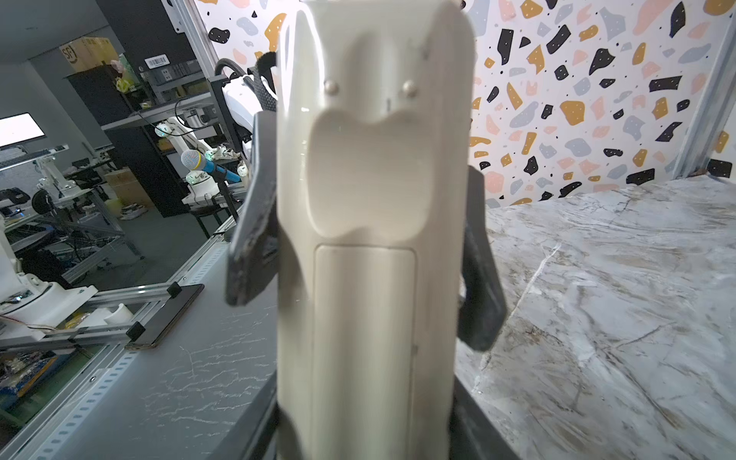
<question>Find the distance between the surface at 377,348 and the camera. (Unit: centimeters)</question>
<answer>6.2 cm.</answer>
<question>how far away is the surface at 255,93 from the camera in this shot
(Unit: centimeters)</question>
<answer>Maybe 36.2 cm.</answer>
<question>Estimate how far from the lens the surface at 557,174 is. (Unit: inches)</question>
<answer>About 25.4 in from the camera.</answer>
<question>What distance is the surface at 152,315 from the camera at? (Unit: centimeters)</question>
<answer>Estimated at 60.2 cm.</answer>
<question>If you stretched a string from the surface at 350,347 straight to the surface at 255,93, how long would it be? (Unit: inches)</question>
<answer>I get 15.4 in.</answer>
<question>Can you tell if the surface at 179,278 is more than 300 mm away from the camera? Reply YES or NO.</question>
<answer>YES</answer>
